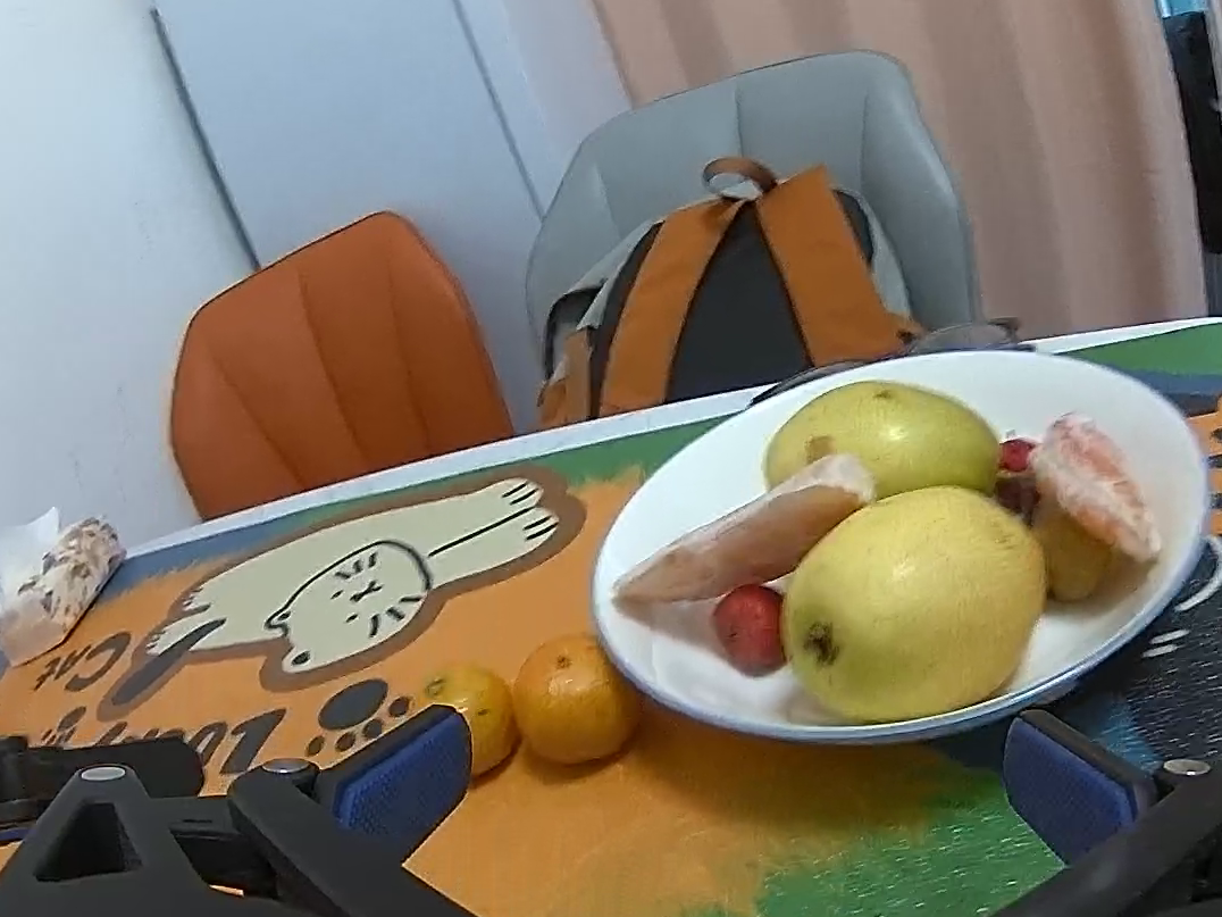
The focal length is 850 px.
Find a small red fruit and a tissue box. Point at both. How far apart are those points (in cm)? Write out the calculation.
Small red fruit: pixel (750, 635), depth ~ 25.9 cm
Tissue box: pixel (42, 610), depth ~ 51.0 cm
Gap in the image plane ~ 56.3 cm
Depth gap = 51.0 - 25.9 = 25.1 cm
Distance = sqrt(gap in the image plane**2 + depth gap**2) = sqrt(56.3**2 + 25.1**2) = 61.6 cm
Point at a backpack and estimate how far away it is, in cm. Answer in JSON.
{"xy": [730, 292], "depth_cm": 69.9}
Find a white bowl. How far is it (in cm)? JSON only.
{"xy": [667, 651], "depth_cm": 25.8}
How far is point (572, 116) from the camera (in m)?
1.074
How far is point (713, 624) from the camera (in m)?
0.271
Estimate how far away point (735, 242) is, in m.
0.720
